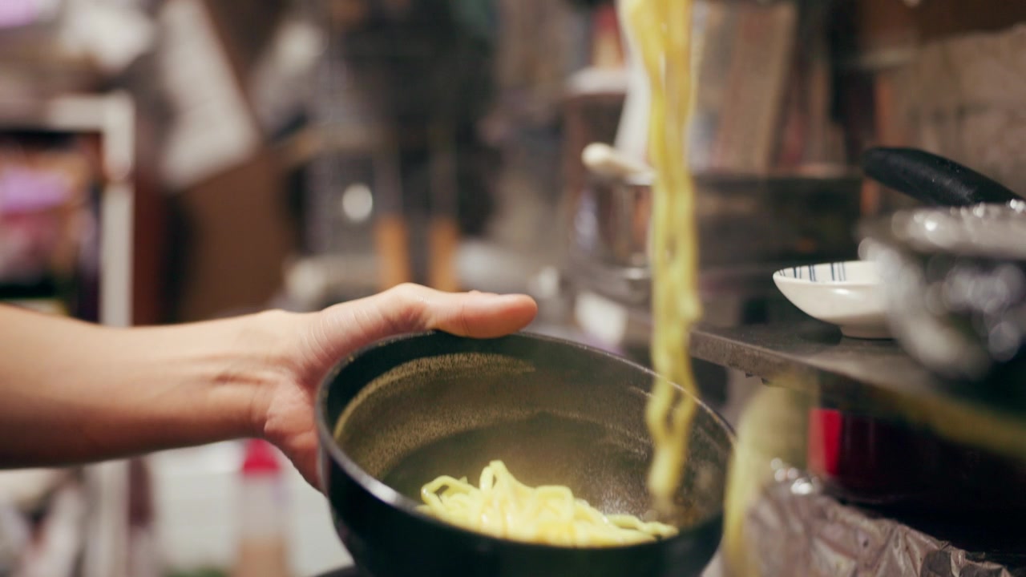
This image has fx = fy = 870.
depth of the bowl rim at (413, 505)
15.0 in
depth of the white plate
19.1 in
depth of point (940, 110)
28.4 in
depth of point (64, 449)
25.2 in
